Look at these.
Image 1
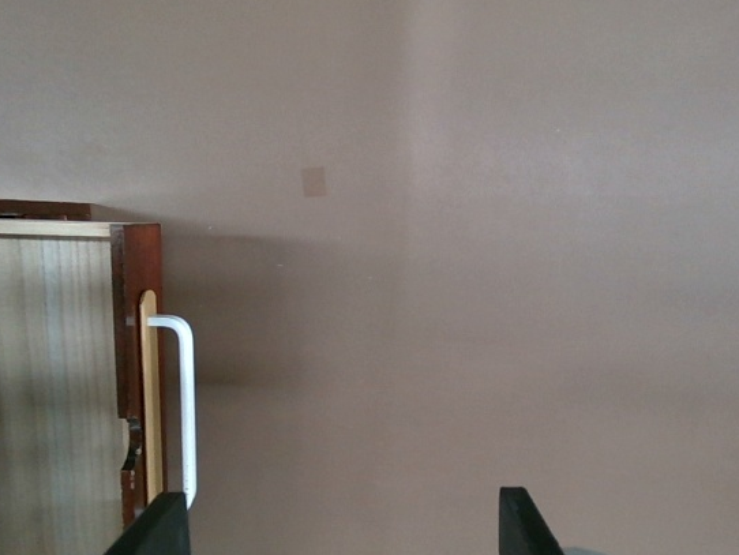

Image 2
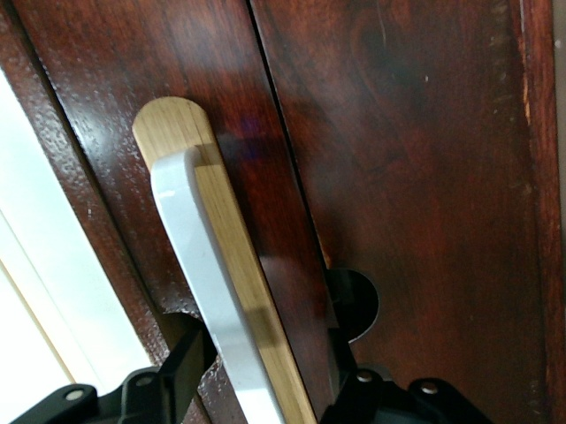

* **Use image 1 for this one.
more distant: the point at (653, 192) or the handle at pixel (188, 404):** the point at (653, 192)
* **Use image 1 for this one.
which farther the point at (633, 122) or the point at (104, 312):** the point at (633, 122)
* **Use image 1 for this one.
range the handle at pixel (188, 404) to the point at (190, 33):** 35.8 cm
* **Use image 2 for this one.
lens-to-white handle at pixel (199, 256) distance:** 11.7 cm
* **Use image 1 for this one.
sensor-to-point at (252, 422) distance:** 58.8 cm
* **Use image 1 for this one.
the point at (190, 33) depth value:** 53.1 cm
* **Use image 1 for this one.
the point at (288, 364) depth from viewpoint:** 57.9 cm
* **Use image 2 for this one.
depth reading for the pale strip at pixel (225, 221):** 13.9 cm
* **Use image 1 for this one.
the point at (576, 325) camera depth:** 58.4 cm
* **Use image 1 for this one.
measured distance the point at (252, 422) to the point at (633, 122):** 52.2 cm
